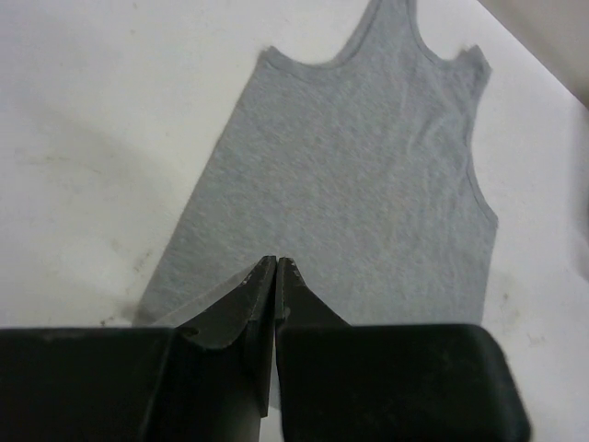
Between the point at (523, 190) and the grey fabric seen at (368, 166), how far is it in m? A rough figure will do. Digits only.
0.28
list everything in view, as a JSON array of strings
["grey sleeveless top", "white surface", "black gripper jaws"]
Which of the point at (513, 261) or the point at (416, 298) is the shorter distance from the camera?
point at (416, 298)
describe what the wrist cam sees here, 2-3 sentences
A grey tank-top-shaped garment is laid out flat on a white surface. The dark gripper jaws cover the bottom of the view and hide part of the garment's lower end.
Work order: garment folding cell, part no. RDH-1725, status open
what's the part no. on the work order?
The part number is RDH-1725.
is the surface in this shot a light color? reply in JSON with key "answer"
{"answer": "yes"}
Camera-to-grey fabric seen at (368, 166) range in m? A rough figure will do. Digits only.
0.38
